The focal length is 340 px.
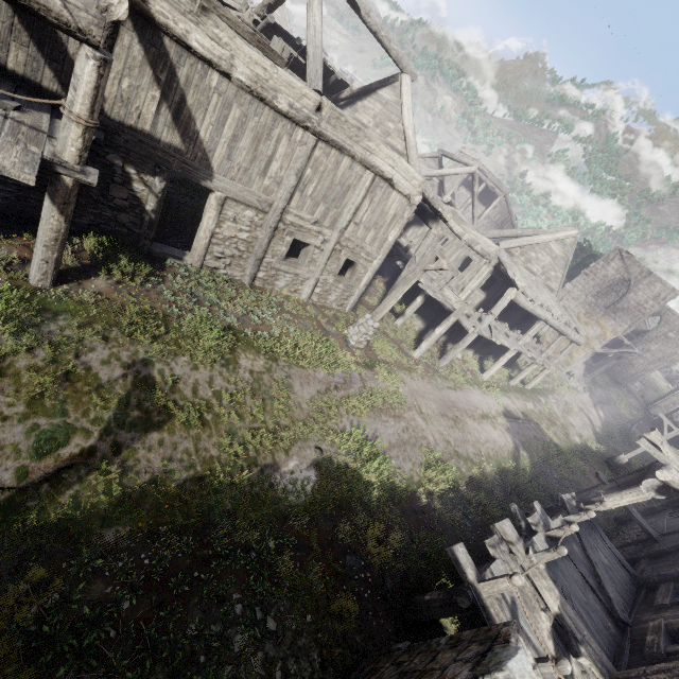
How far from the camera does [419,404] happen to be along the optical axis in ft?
43.0

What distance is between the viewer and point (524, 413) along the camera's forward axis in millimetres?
20672

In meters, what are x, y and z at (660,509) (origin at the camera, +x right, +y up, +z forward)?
(15.38, -8.16, 16.27)

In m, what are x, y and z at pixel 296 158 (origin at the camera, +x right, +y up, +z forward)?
(-1.22, 5.12, 9.60)

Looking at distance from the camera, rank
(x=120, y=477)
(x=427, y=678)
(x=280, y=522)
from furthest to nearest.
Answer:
1. (x=280, y=522)
2. (x=120, y=477)
3. (x=427, y=678)

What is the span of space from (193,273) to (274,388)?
4527 millimetres

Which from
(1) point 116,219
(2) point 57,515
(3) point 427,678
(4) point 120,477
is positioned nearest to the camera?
(3) point 427,678

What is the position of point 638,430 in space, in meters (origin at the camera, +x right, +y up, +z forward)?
(31.97, -9.71, 36.34)

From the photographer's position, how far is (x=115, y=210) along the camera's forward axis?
28.1 feet

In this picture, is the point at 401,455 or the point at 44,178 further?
the point at 401,455

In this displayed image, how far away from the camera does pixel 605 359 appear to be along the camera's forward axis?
147 feet

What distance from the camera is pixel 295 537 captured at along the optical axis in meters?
6.67

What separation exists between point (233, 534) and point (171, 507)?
1.14 metres

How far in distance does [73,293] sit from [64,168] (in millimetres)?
2643

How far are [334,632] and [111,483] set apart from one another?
14.9ft

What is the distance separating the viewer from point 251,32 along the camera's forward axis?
24.9 feet

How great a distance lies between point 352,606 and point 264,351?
6.16 m

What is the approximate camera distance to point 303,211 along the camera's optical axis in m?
10.9

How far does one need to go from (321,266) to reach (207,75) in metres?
6.34

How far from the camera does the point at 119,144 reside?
771cm

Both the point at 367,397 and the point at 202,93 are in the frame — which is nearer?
the point at 202,93

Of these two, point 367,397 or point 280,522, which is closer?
point 280,522

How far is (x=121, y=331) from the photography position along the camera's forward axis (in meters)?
7.18
